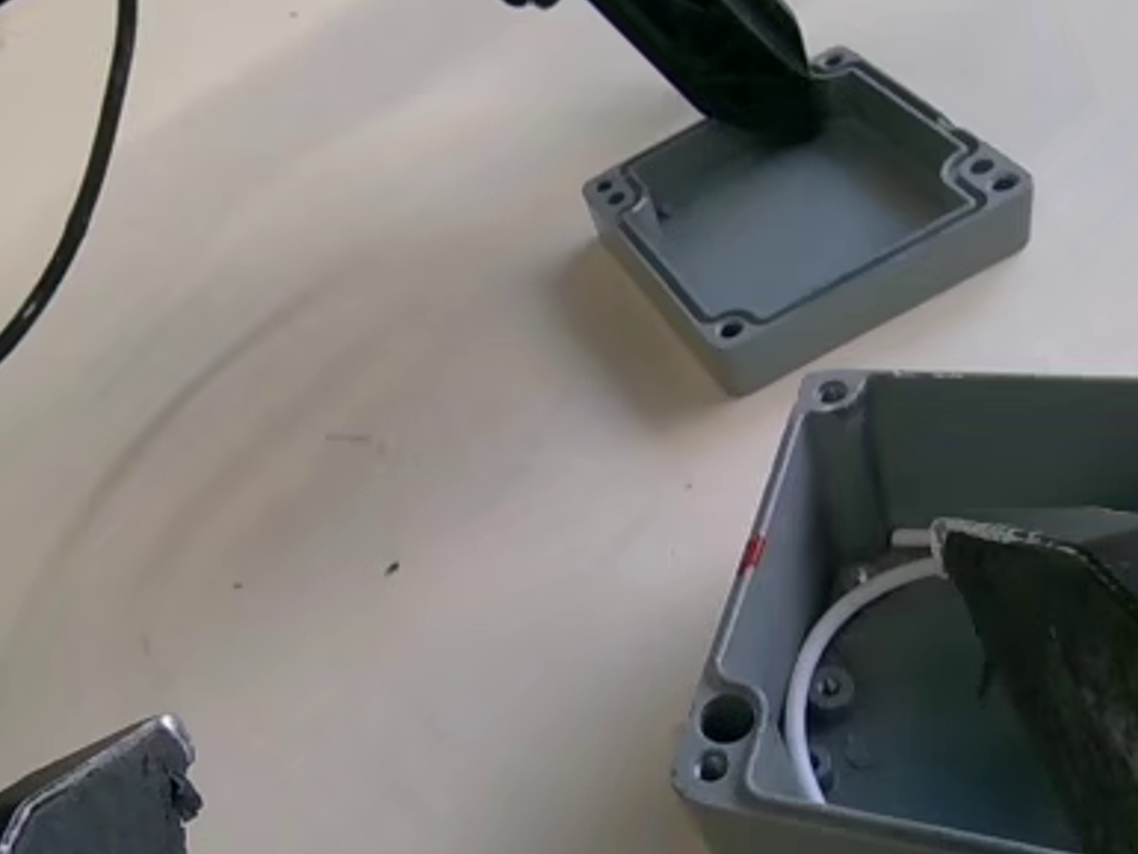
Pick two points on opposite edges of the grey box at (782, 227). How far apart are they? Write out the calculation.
True span: about 7.7 cm
Opposite edges: (653, 297), (963, 130)
Span in pixels = sqrt((963 - 653)^2 + (297 - 130)^2) = 352 px
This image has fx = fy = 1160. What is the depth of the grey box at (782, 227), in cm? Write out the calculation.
Depth = focal length * true span / span in pixels = 1160 * 7.7 / 352 = 25.4 cm
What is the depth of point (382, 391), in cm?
28.0
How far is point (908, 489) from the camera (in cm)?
19.3
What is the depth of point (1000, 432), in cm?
17.8
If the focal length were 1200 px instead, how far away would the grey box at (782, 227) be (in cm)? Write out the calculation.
Depth = focal length * true span / span in pixels = 1200 * 7.7 / 352 = 26.2 cm
